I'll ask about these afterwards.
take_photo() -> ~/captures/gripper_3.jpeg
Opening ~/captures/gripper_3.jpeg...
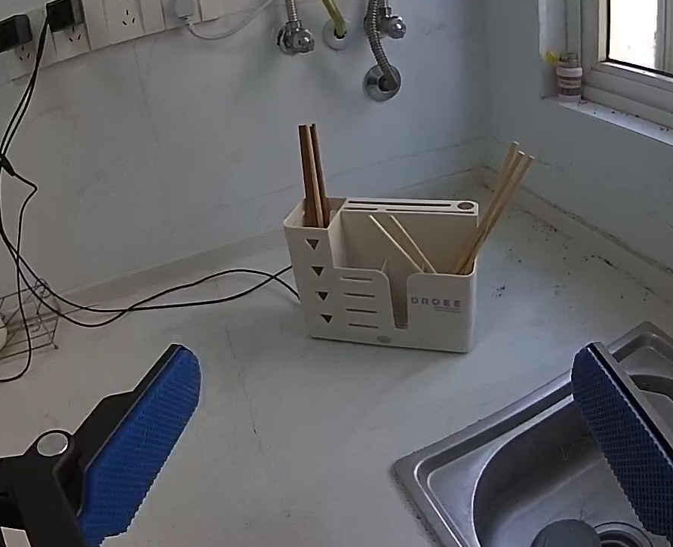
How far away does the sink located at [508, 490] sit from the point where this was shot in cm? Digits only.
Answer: 47.2
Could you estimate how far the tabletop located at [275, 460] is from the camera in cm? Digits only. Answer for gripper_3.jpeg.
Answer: 46.0
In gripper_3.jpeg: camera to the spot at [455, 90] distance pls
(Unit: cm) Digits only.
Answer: 78.2
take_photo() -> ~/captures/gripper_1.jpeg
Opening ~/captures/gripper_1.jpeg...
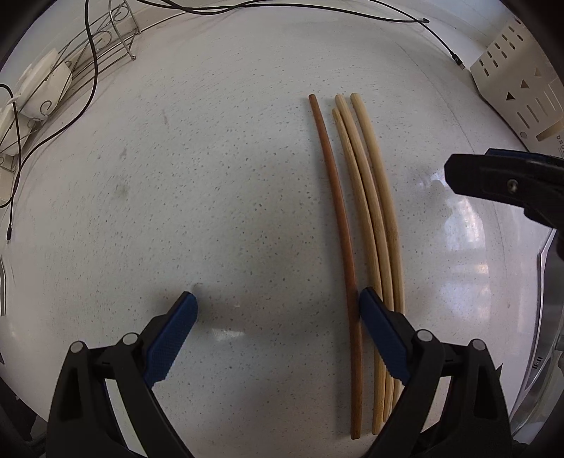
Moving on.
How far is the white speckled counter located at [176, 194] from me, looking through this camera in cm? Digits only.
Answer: 12.5
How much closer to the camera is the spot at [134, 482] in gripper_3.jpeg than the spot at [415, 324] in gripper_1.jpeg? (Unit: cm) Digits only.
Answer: 3.5
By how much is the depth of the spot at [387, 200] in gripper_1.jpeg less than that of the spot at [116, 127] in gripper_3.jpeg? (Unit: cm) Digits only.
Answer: 50.6
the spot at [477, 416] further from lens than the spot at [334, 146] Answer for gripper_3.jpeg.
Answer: no
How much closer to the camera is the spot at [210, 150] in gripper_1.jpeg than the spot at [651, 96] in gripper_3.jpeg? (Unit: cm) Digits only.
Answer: 39.6
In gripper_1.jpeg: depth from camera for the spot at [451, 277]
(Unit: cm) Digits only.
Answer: 12.0
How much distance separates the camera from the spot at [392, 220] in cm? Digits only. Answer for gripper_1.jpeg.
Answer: 12.0
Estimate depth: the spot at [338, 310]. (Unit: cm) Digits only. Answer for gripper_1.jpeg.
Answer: 11.8
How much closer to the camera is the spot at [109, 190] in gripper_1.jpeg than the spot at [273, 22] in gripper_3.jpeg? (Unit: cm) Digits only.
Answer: 49.7
